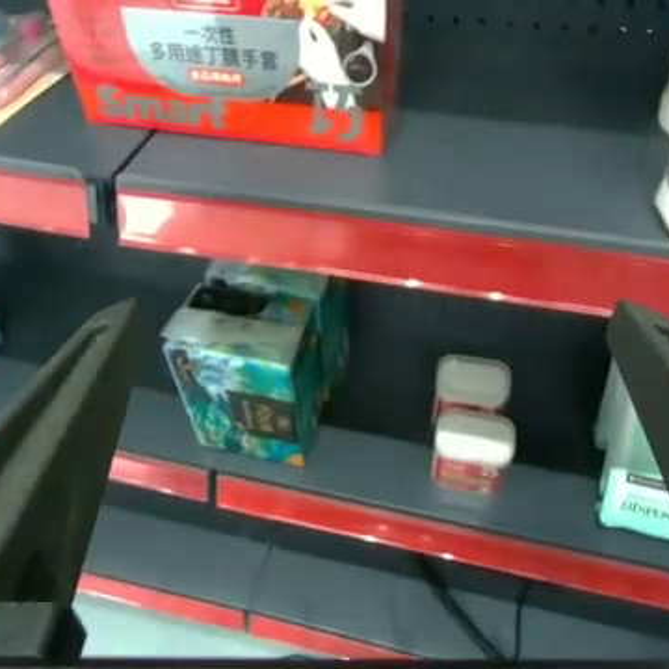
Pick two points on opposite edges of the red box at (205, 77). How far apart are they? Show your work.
Physical size ≈ 23.2 cm
Endpoints: (73, 77), (396, 77)
Apparent size = 396 - 73 = 323 px
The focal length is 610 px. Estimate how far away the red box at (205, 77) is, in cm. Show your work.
Depth = focal length · physical size / apparent size = 610 · 23.2 / 323 = 43.8 cm
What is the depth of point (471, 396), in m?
0.681
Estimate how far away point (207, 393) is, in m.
0.625
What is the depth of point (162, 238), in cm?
41.9
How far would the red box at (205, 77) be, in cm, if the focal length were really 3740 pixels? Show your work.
Depth = focal length · physical size / apparent size = 3740 · 23.2 / 323 = 268.6 cm
